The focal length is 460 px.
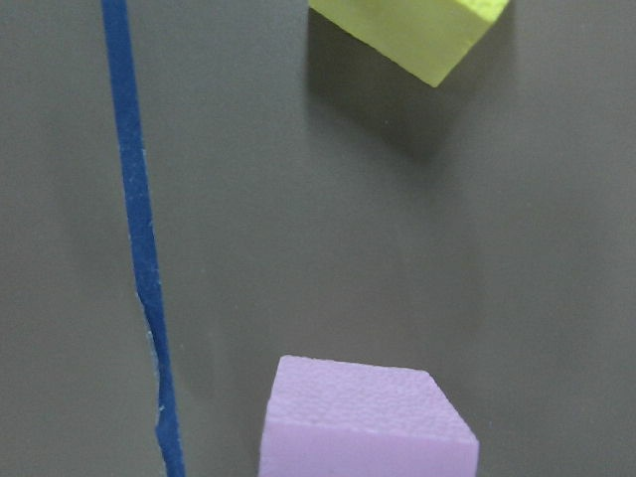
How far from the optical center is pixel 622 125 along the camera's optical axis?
184mm

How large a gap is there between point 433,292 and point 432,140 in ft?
0.201

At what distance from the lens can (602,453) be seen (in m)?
0.190

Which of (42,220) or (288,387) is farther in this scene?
(42,220)

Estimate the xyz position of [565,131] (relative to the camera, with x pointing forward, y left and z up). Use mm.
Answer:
(184, -99, 42)

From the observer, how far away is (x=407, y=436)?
0.119 metres

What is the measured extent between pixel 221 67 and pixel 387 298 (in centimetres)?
11.4

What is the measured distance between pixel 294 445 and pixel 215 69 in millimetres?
140

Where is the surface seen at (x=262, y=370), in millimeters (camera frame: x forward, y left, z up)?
(187, 23, -54)

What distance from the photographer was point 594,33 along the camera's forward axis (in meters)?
0.182

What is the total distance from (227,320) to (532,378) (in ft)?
0.417

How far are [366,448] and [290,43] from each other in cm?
14.7

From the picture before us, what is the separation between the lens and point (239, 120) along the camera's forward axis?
0.182m

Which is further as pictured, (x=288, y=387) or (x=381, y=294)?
(x=381, y=294)

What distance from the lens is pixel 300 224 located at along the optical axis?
18.4 centimetres

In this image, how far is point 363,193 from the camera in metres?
0.184

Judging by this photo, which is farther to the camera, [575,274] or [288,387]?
[575,274]

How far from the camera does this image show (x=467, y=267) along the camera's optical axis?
0.186m

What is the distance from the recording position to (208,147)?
0.599ft

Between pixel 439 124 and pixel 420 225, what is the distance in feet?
0.134

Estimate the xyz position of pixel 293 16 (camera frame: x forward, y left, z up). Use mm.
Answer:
(181, 10, 87)
